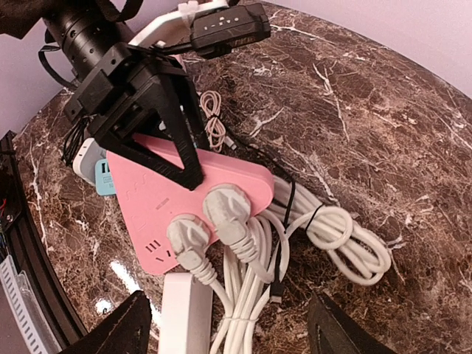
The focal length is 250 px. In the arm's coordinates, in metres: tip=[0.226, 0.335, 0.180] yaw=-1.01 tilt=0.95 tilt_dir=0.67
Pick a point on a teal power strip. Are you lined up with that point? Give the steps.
Teal power strip: at (104, 182)
Spot straight below the gripper: (249, 304)
Error right in the picture ≈ -0.190 m
Error up in the picture ≈ 0.142 m
Picture right, in the arm's axes = (cos(yaw), sin(yaw)) = (cos(-1.01), sin(-1.01)) = (0.532, -0.847)
Picture up, in the arm's axes = (-sin(yaw), cos(yaw)) = (0.847, 0.532)
Move = error right * picture right + error up * picture up = -0.190 * (0.532, -0.847) + 0.142 * (0.847, 0.532) = (0.019, 0.236) m
New position = tip + move = (0.226, 0.335) + (0.019, 0.236) = (0.245, 0.571) m
Distance to move = sqrt(0.019^2 + 0.236^2) = 0.237 m
Lined up (within 0.02 m)? 0.237 >= 0.02, so no
